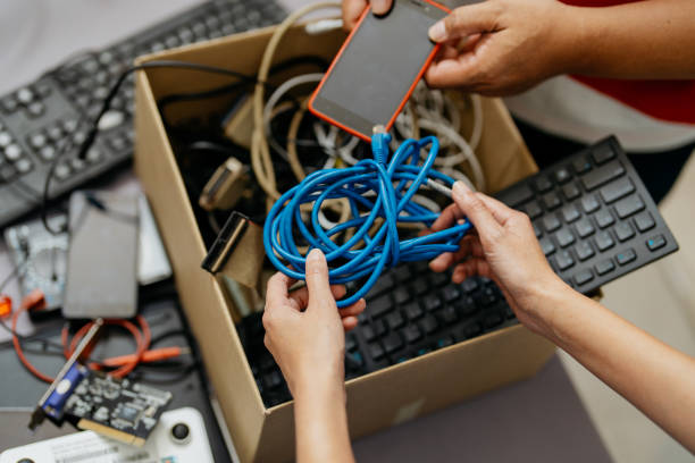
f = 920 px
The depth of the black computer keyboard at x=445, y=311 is 875 mm.
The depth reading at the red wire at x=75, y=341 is 907 mm.
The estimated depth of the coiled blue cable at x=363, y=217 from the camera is 819 mm.
